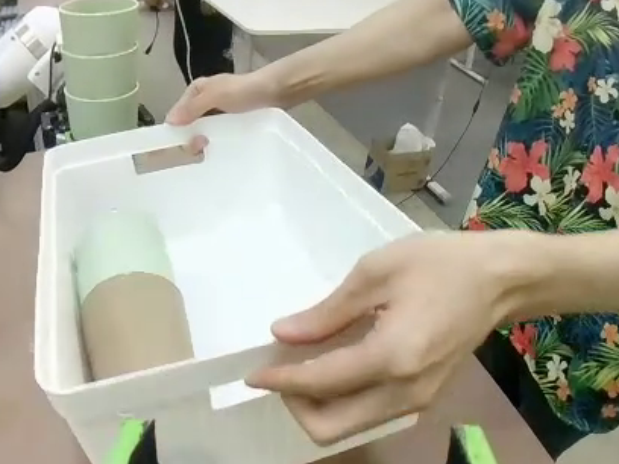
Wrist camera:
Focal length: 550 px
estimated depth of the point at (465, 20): 622 mm
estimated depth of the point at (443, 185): 2713 mm
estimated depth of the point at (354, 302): 272 mm
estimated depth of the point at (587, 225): 540 mm
